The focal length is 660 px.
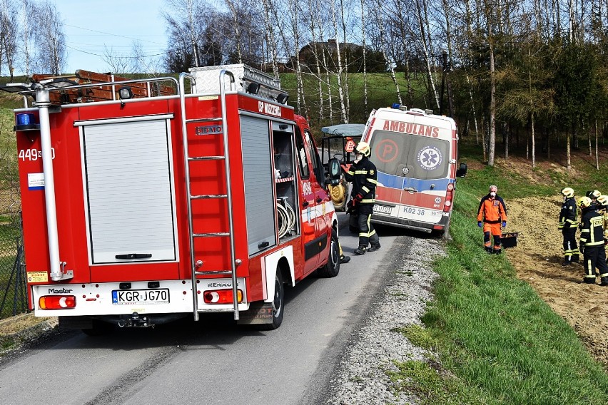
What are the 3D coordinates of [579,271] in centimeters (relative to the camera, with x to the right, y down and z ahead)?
(656, 164, 1579)

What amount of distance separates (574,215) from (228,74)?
1183cm

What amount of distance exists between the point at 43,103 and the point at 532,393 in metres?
5.41

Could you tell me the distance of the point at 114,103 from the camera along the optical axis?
6.55 meters

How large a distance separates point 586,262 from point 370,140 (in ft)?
17.6

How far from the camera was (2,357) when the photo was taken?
23.1 feet

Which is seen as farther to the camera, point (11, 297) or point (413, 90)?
point (413, 90)

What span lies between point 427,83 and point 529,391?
44556mm

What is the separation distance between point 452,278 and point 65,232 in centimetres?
649

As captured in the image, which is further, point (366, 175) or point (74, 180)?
point (366, 175)

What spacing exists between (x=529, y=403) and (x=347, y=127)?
24.1 metres

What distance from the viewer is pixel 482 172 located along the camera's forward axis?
36.2 metres

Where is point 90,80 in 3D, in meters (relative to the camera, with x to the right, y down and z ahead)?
(-2.46, -1.41, 7.66)

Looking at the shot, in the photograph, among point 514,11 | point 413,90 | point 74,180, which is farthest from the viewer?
point 413,90

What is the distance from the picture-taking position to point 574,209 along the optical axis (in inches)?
625

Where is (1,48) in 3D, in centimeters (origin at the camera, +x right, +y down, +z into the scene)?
(-2500, -1269, 5478)

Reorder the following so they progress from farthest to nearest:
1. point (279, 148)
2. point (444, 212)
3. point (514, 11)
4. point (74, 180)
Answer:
1. point (514, 11)
2. point (444, 212)
3. point (279, 148)
4. point (74, 180)

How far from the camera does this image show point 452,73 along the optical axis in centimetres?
3872

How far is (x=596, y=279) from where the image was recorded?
1479cm

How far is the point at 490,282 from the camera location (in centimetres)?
1186

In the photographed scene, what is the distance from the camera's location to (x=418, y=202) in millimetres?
14680

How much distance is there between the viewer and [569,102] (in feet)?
127

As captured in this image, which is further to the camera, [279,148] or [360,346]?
[279,148]
